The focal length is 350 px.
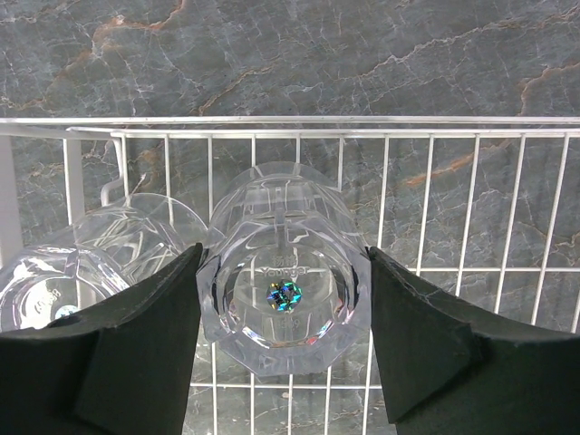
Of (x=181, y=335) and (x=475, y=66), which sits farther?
(x=475, y=66)

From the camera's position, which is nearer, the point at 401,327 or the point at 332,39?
the point at 401,327

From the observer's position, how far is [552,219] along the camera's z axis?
10.17 inches

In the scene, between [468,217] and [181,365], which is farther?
[468,217]

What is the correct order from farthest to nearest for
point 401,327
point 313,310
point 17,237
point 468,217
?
1. point 468,217
2. point 17,237
3. point 313,310
4. point 401,327

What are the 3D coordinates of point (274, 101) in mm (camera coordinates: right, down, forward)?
(-11, -82, 247)

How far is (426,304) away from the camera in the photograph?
87 millimetres

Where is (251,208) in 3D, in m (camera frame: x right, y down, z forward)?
(-0.015, -0.004, 0.139)

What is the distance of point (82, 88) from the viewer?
24.7 centimetres

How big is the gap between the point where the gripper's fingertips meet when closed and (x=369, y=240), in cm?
13.1

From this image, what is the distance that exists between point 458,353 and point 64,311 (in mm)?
141

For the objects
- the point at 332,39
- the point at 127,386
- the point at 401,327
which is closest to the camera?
the point at 127,386

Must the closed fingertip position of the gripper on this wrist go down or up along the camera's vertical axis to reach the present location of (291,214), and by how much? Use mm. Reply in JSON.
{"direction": "up", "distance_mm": 18}

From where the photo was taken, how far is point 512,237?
0.264 metres

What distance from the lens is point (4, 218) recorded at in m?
0.158

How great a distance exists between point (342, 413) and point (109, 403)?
0.272 m

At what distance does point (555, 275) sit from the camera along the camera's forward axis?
269mm

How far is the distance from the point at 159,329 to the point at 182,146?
0.188 meters

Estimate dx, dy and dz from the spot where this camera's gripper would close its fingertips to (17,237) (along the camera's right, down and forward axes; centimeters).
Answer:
(-12.4, -0.8, 1.2)

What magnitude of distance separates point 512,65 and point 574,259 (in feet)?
0.501

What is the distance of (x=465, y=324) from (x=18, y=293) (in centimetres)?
15.4

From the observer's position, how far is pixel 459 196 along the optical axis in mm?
259

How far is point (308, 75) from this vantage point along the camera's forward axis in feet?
0.801

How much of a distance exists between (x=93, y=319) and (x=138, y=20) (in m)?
0.234

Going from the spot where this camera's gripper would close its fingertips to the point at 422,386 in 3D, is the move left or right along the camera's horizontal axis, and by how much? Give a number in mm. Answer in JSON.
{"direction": "right", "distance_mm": 33}

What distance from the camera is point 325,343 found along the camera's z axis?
13.6 centimetres

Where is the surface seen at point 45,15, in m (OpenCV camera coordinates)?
(-0.166, -0.138, 0.239)
